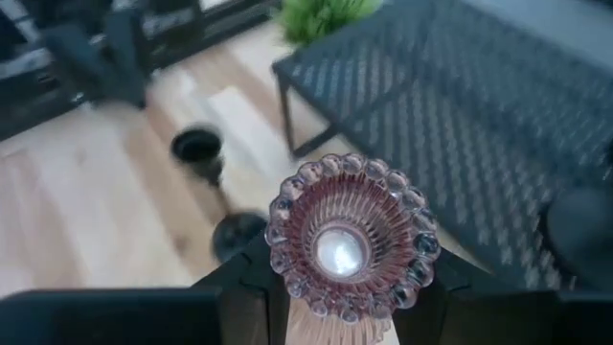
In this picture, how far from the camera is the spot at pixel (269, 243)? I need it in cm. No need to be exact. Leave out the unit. 7
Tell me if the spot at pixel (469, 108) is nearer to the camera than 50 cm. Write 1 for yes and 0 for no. 1
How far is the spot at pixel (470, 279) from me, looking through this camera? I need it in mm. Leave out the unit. 62
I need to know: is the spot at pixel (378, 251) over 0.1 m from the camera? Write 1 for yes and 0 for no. 0
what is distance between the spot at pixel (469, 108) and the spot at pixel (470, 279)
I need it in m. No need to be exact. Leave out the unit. 0.21
